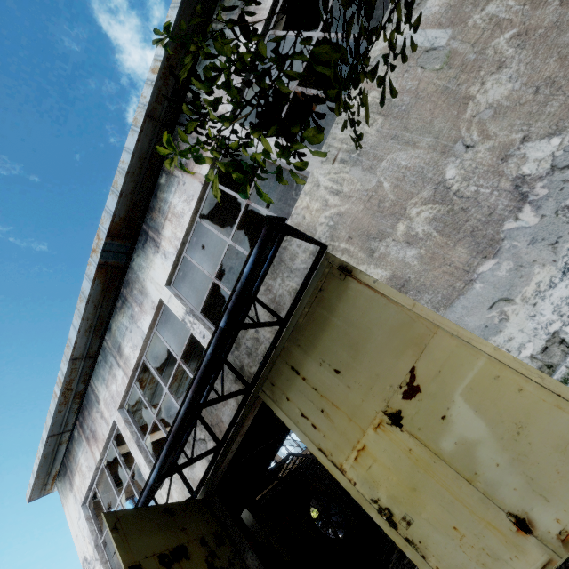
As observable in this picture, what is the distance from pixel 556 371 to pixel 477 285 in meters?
1.12

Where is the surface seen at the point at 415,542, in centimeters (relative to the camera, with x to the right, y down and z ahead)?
(166, 326, 359)

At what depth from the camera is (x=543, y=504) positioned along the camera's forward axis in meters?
2.94

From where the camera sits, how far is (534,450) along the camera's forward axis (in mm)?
3002

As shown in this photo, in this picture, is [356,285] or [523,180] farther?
[356,285]

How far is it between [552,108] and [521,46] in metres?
0.87

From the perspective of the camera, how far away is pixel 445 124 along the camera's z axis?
12.1ft

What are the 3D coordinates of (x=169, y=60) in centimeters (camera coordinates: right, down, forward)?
(-264, -514, 652)

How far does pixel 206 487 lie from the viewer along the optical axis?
582cm

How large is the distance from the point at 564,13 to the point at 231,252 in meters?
9.66

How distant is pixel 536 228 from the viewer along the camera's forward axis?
3113 millimetres

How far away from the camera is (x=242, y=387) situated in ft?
17.9

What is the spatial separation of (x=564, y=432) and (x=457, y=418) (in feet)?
3.06

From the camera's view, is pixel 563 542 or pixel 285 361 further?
pixel 285 361

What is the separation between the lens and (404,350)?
3791 millimetres

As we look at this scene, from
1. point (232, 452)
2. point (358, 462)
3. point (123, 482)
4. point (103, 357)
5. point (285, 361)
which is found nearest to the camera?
point (358, 462)

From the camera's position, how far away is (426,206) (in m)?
3.77

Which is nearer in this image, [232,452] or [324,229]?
[324,229]

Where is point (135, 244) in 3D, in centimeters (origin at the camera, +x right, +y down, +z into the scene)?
(-433, -115, 827)

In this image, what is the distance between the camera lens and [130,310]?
8039 mm

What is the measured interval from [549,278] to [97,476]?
12175 mm

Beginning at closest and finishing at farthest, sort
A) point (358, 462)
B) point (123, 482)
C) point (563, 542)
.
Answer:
point (563, 542), point (358, 462), point (123, 482)

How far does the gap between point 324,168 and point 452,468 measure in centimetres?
451
